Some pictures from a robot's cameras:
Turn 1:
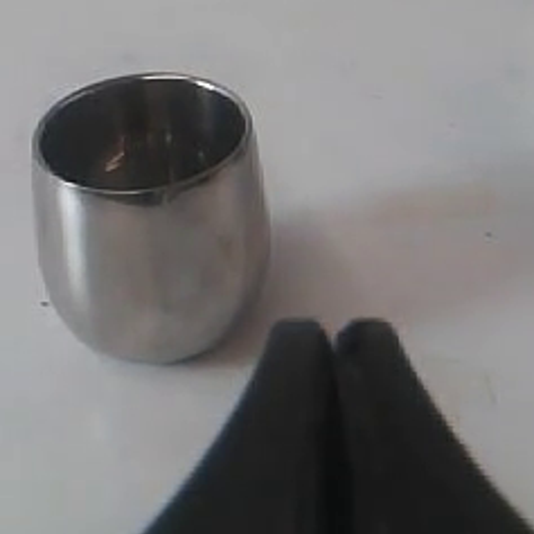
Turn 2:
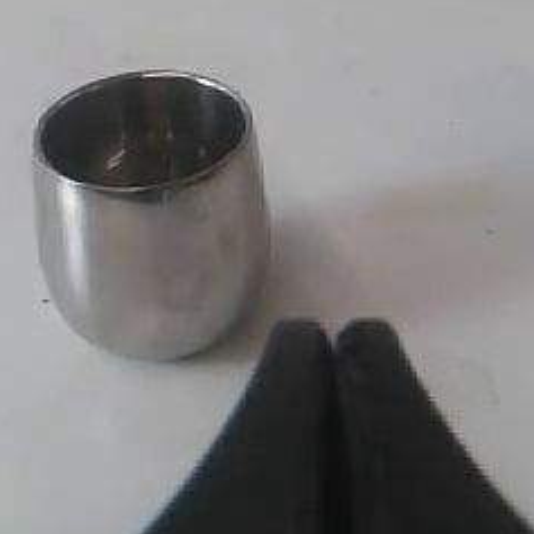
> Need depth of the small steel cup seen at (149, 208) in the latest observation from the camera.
Approx. 312 millimetres.
